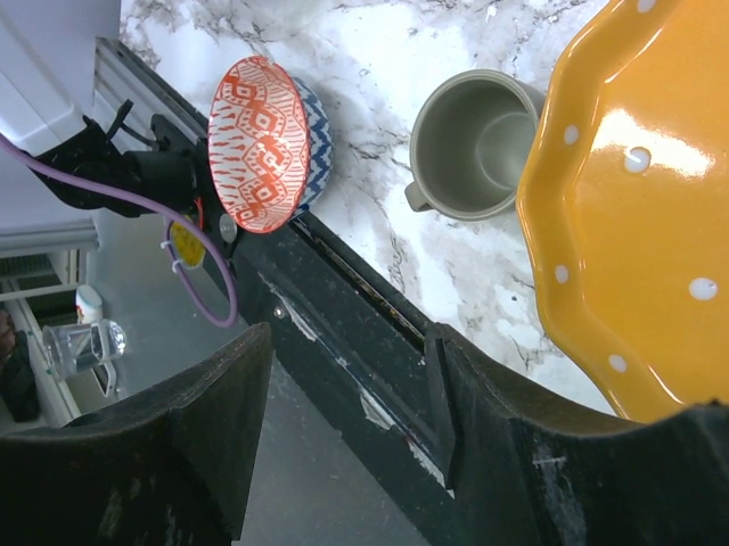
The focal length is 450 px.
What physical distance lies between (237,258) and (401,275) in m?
0.20

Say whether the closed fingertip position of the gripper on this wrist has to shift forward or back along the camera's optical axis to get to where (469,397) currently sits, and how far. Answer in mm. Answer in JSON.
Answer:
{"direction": "back", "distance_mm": 56}

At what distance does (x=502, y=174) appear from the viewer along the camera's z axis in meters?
0.25

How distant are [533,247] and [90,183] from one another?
0.36 meters

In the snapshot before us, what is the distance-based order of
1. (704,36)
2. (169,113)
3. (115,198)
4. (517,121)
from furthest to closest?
(169,113)
(115,198)
(517,121)
(704,36)

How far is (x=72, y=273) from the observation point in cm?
231.1

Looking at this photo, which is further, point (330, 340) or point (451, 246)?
point (330, 340)

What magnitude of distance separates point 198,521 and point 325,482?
1.169ft

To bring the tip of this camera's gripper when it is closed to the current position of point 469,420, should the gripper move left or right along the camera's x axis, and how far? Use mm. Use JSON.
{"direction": "right", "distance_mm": 27}

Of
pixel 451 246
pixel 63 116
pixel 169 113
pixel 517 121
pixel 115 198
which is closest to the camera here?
pixel 517 121

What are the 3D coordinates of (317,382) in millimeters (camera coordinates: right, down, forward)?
(-45, 94, 394)

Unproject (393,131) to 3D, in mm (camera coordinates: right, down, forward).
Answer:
(17, -95, 293)

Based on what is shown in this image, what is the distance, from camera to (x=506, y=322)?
263 millimetres

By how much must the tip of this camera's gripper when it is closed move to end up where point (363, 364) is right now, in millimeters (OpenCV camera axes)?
(3, 50, 204)

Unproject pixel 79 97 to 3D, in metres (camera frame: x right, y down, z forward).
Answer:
(-0.406, -0.252, 0.619)

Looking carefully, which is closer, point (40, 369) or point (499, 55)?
point (499, 55)

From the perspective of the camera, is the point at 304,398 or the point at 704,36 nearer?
the point at 704,36

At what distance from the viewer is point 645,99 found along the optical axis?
0.513 ft

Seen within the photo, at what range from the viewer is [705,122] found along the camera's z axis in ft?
0.48

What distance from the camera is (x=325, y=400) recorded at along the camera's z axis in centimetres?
39.0

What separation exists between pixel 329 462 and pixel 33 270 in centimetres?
263.4

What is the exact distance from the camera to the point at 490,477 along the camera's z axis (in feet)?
0.26

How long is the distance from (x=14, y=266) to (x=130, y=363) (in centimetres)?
214.9

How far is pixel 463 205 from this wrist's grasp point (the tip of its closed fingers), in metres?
0.10

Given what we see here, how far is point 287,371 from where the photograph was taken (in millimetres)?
421

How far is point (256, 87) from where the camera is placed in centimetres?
32.3

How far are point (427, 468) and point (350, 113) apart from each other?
26.1 cm
